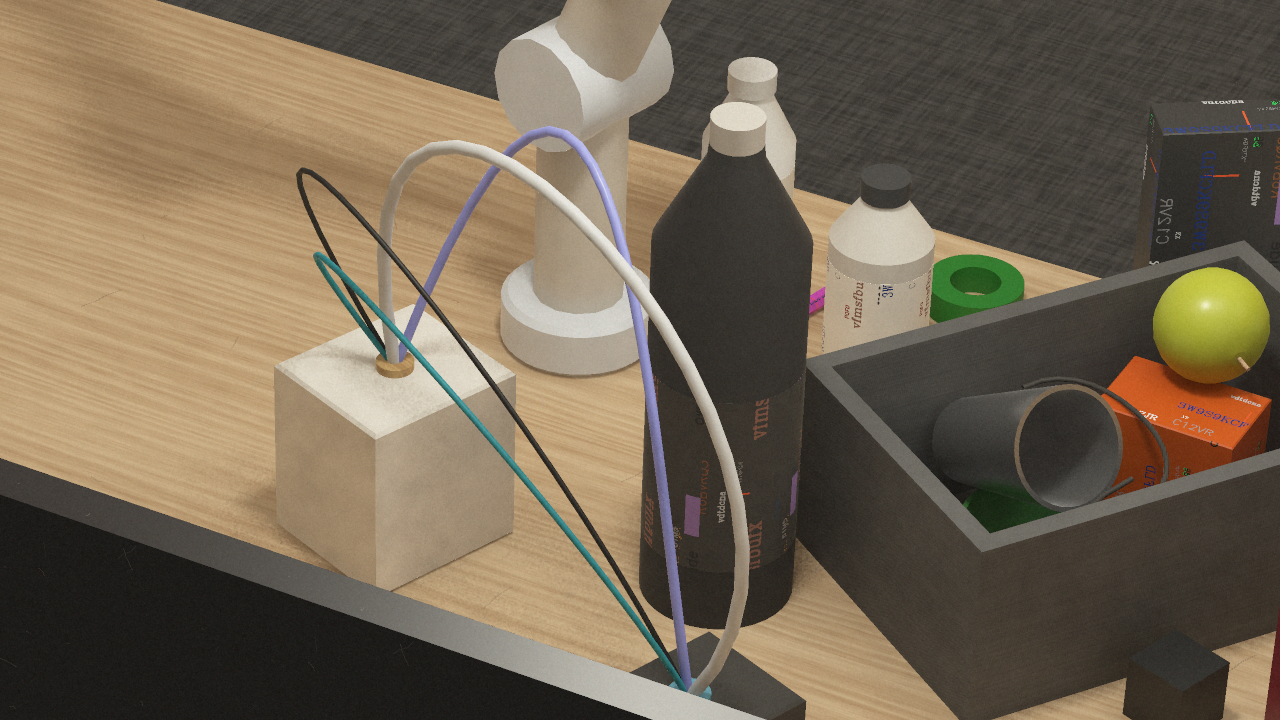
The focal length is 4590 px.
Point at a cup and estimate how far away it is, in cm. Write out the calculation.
Position in the image: (1032, 445)
Edge pixels: (1020, 390), (1035, 504)
Apparent size = √((1035 - 1020)² + (504 - 390)²) = 115 px
Physical size ≈ 6.5 cm
Distance from the camera = focal length · physical size / apparent size = 4590 · 6.5 / 115 = 259.4 cm
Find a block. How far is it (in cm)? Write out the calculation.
Position in the image: (1176, 681)
Edge pixels: (1127, 675), (1227, 675)
Apparent size = 1227 - 1127 = 100 px
Physical size ≈ 5.4 cm
Distance from the camera = focal length · physical size / apparent size = 4590 · 5.4 / 100 = 247.9 cm
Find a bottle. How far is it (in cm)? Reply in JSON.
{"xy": [745, 367], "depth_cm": 248.5}
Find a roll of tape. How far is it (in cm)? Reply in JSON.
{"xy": [975, 280], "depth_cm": 287.3}
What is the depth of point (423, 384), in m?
2.58
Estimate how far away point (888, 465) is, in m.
2.53
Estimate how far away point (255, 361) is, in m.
2.79
